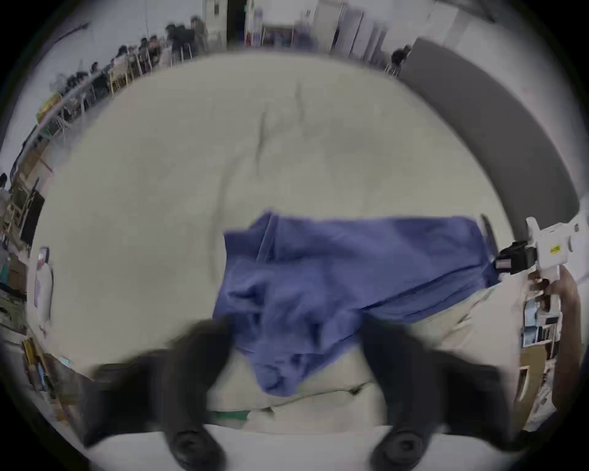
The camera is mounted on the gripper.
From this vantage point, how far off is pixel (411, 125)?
468 millimetres.
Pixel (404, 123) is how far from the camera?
460 millimetres.
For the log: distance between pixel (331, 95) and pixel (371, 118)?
152 millimetres.
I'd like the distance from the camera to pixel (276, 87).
407 millimetres.
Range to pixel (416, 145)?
403 millimetres.
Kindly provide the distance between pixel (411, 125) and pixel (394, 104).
168 millimetres.
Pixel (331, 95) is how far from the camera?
432 millimetres.
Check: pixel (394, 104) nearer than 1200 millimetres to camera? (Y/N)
Y.
